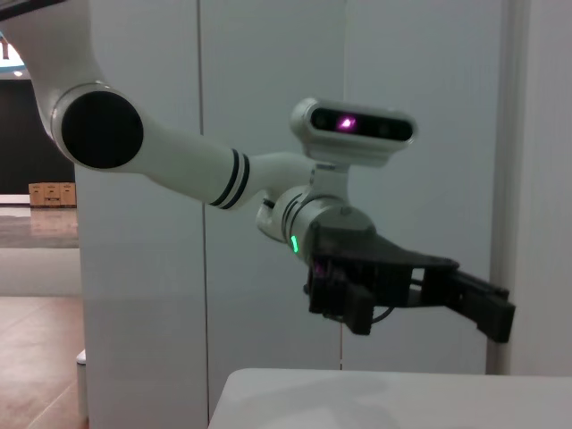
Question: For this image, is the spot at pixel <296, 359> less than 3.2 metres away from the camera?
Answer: Yes.

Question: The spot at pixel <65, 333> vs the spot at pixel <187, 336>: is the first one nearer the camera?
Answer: No.

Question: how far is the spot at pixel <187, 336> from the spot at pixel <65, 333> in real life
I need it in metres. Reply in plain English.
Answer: The Euclidean distance from the spot at pixel <65, 333> to the spot at pixel <187, 336> measures 1.57 metres.

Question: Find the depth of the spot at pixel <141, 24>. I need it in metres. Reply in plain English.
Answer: The spot at pixel <141, 24> appears at a camera distance of 1.50 metres.

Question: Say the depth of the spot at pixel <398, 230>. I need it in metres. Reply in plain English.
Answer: Relative to the camera, the spot at pixel <398, 230> sits at a depth of 1.38 metres.

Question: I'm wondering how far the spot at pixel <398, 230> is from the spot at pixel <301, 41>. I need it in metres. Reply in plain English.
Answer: Between the spot at pixel <301, 41> and the spot at pixel <398, 230>, the distance is 0.55 metres.

